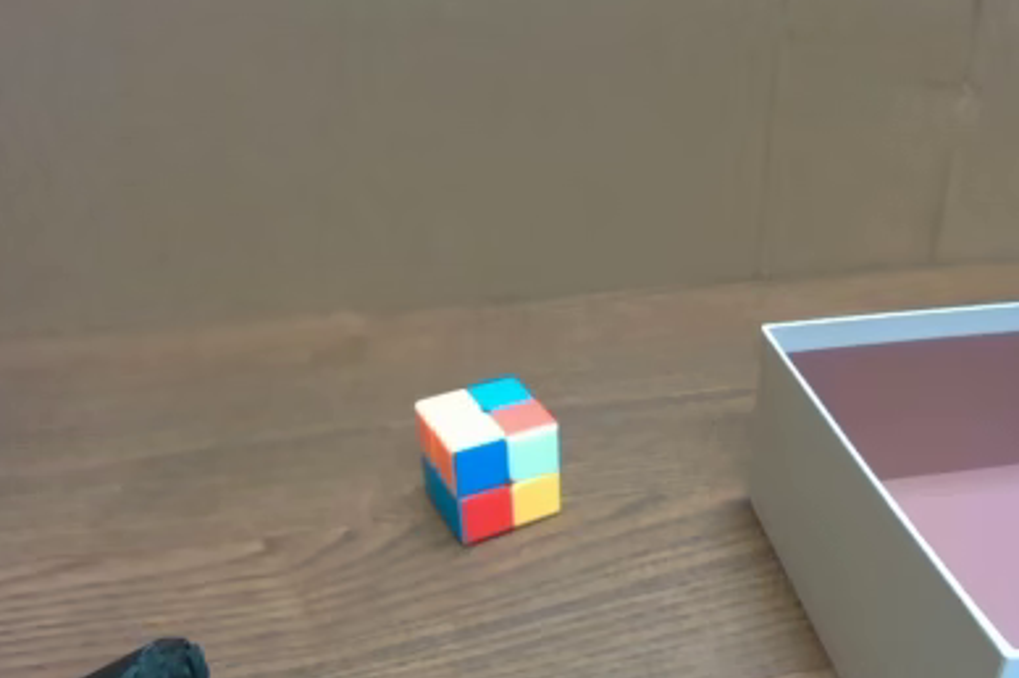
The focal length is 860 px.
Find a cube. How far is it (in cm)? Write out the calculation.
Pixel: (487, 427)
Edge pixels: (472, 388), (512, 527)
Apparent size = sqrt((512 - 472)**2 + (527 - 388)**2) = 145 px
Actual size ~ 6.5 cm
Distance from the camera = focal length * actual size / apparent size = 860 * 6.5 / 145 = 38.6 cm
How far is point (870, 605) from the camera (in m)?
0.278
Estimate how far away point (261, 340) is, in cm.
55.7
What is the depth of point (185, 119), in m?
0.518
